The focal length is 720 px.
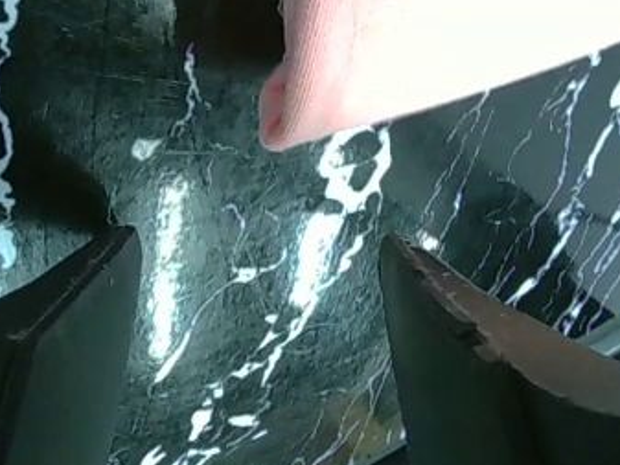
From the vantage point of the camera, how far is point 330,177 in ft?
0.61

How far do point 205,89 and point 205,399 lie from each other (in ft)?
0.36

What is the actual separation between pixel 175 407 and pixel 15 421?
0.14 meters

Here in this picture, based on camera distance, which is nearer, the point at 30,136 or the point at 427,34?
the point at 30,136

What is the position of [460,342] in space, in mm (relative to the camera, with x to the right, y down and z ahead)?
(19, 14, 95)

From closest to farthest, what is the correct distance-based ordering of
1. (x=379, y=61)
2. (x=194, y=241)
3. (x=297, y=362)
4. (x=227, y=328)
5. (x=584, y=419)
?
(x=584, y=419) < (x=379, y=61) < (x=194, y=241) < (x=227, y=328) < (x=297, y=362)

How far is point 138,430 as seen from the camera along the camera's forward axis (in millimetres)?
207

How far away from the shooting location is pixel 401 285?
0.13 metres

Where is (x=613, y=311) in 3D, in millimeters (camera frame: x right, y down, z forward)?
(175, 45, 430)

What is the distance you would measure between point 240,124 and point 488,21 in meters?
0.06

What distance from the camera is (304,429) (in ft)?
0.90

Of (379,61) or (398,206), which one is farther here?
(398,206)

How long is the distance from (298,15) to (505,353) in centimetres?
7.1

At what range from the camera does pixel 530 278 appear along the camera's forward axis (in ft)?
1.04

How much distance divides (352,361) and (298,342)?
38mm

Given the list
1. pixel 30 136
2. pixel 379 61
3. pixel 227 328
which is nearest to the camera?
pixel 30 136

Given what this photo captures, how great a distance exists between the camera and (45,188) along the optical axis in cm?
13.3

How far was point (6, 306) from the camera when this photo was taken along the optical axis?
9.8 cm

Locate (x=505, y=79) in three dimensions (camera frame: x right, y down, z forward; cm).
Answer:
(4.9, -3.9, 18.2)

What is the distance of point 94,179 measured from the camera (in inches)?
5.49

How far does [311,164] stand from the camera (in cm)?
17.7

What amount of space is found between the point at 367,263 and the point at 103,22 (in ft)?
0.42
